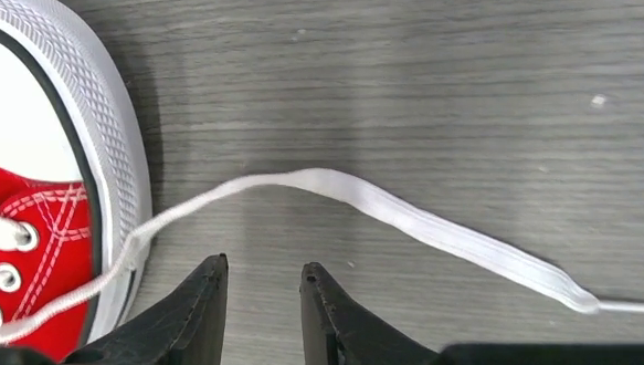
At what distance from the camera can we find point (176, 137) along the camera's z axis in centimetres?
17.6

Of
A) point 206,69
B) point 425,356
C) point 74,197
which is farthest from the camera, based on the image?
point 206,69

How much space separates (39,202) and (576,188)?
171mm

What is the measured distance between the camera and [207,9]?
16.6cm

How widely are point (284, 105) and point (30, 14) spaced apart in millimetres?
85

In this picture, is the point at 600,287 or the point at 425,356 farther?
the point at 600,287

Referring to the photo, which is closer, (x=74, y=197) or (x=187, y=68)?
(x=74, y=197)

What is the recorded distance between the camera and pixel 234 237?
7.07 inches

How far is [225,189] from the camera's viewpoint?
6.93 inches

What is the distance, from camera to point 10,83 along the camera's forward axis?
0.446 feet

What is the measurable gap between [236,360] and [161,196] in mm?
74

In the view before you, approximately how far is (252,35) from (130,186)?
0.217ft

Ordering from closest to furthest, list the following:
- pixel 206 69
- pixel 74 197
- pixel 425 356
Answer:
pixel 425 356, pixel 74 197, pixel 206 69

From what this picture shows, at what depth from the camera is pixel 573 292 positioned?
0.538ft

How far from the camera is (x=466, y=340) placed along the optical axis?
0.17m

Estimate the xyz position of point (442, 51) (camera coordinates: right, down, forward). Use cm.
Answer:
(3.7, -4.1, 15.7)

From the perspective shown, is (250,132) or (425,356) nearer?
(425,356)

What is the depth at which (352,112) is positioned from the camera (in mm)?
165

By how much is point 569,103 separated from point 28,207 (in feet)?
0.56

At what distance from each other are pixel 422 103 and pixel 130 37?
0.11 m

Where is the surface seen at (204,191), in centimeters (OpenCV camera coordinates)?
(-4.5, 0.4, 17.8)

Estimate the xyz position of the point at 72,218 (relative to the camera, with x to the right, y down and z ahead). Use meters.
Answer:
(-0.082, 0.012, 0.147)

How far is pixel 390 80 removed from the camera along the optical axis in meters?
0.16
